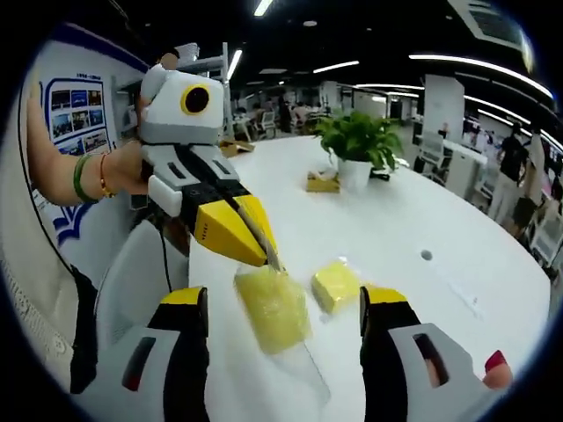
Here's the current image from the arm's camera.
distance from camera to the potted plant at (355, 141): 595 mm
farthest of the small yellow box at (323, 183) and the yellow silicone block at (273, 309): The small yellow box
estimated depth of pixel (221, 204): 113 mm
depth of pixel (317, 283): 345 mm
pixel (274, 208) camera distance: 659 mm
estimated depth of pixel (333, 293): 311 mm
pixel (389, 229) z-depth: 515 mm
